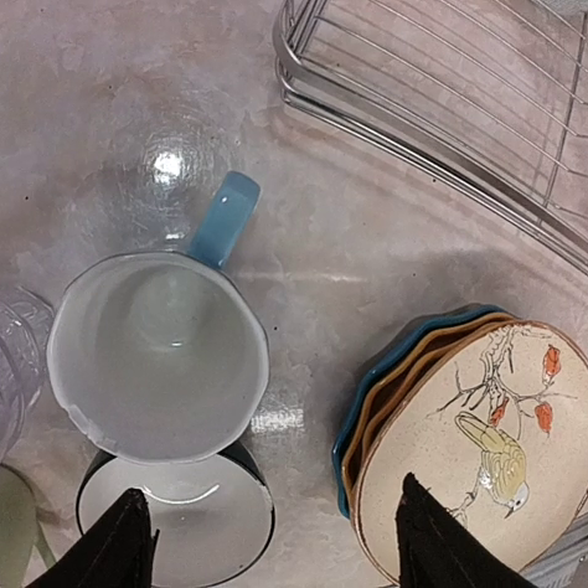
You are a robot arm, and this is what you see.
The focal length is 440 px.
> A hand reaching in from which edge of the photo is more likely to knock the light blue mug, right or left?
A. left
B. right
A.
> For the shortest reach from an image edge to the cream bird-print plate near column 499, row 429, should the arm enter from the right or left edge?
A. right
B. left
A.
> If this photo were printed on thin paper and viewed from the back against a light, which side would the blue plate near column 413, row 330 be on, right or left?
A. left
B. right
A.
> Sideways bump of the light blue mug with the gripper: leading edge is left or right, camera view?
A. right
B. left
B.
